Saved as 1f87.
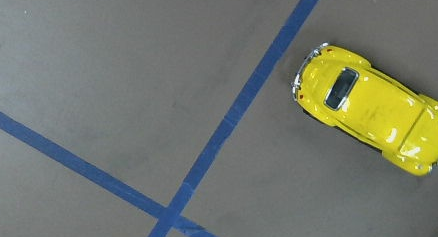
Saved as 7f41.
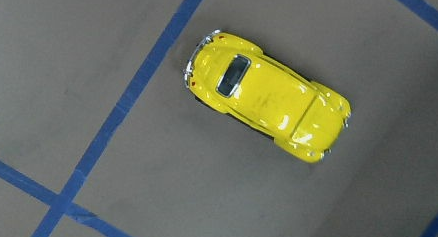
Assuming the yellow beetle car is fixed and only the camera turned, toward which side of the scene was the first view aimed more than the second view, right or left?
Left.

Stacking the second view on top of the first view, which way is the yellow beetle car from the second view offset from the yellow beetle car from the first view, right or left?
Left.

